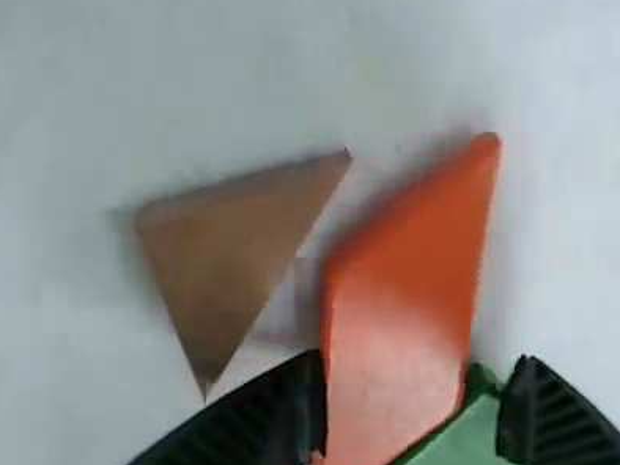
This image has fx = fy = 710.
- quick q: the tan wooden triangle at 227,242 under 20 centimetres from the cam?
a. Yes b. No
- a.
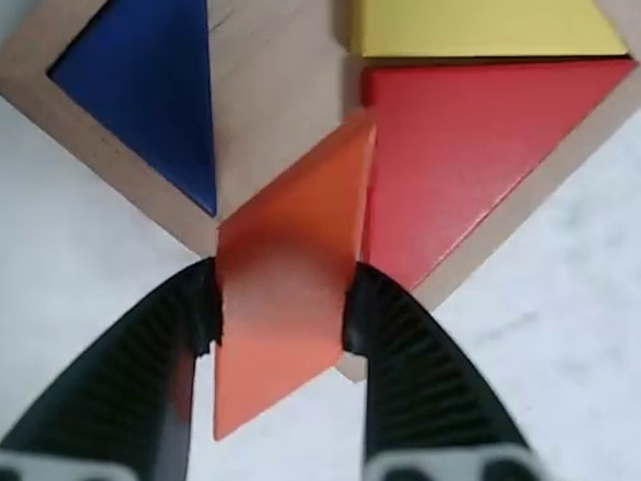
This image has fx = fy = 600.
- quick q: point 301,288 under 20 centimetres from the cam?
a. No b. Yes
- b.
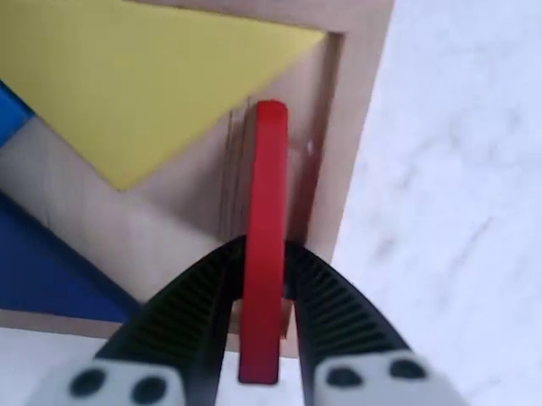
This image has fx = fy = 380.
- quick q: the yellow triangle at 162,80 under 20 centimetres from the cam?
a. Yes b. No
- a.
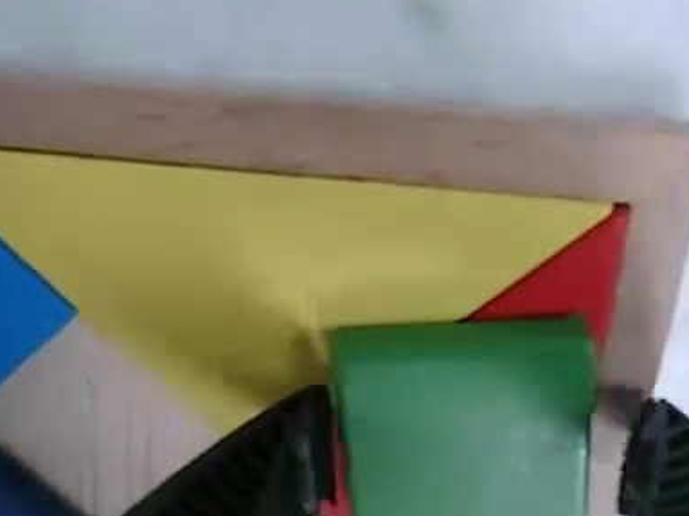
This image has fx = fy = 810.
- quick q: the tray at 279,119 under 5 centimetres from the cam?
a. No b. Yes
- a.
